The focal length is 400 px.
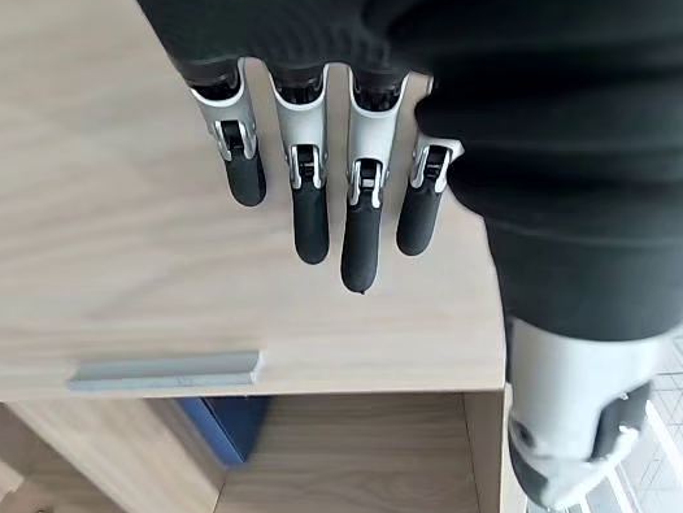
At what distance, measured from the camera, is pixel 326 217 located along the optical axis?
172 millimetres

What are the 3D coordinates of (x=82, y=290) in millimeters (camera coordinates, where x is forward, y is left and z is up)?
(227, 145, -19)

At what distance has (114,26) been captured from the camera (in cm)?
15.4

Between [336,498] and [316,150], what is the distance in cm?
54.2

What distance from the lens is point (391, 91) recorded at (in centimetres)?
12.7

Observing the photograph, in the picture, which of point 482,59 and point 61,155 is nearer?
point 482,59

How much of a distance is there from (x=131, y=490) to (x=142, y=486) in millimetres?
16

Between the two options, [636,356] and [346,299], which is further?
[346,299]

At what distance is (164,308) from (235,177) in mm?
109

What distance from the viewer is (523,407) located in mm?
85

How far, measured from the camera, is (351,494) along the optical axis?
1.790ft

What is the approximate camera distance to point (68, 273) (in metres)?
0.22

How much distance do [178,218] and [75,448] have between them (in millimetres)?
327

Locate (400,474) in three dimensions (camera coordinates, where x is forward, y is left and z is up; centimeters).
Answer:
(55.2, -8.2, -30.3)

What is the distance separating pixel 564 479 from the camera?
8.8cm

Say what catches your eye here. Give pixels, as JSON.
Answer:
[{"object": "grey bar handle", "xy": [165, 368]}, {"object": "blue folder", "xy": [226, 421]}]

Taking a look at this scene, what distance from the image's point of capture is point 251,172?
0.16 meters

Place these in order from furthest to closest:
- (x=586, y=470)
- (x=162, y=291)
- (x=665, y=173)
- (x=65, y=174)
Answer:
(x=162, y=291) > (x=65, y=174) > (x=586, y=470) > (x=665, y=173)
